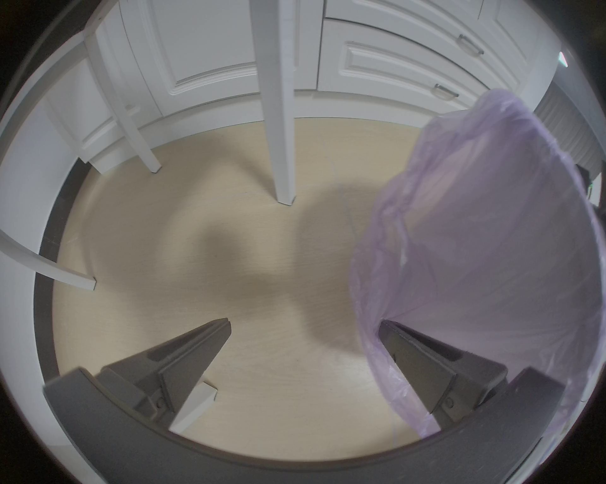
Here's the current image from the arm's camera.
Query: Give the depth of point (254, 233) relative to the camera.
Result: It's 0.257 m away.
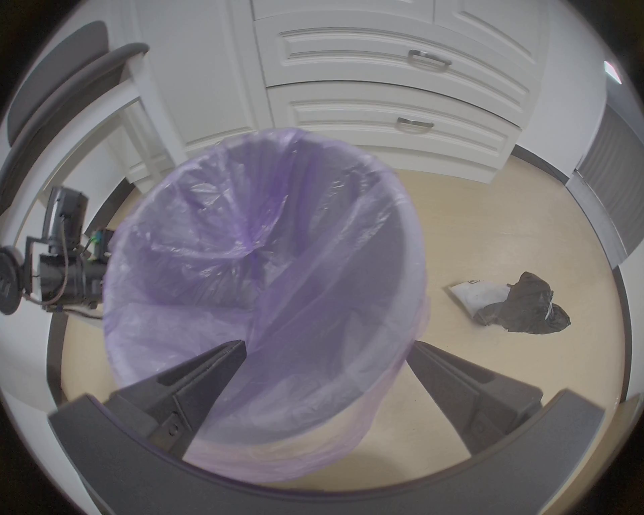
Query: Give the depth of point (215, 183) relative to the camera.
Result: It's 0.150 m away.
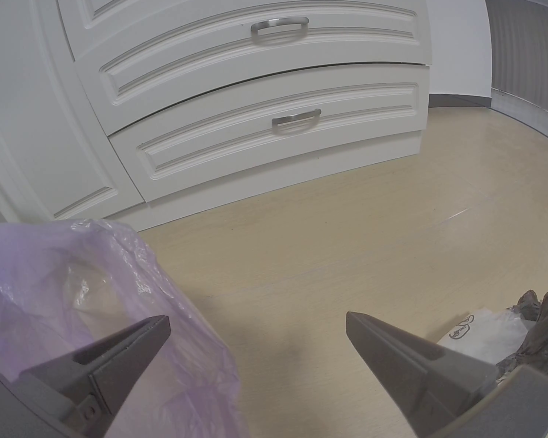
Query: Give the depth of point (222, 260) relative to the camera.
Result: It's 0.342 m away.
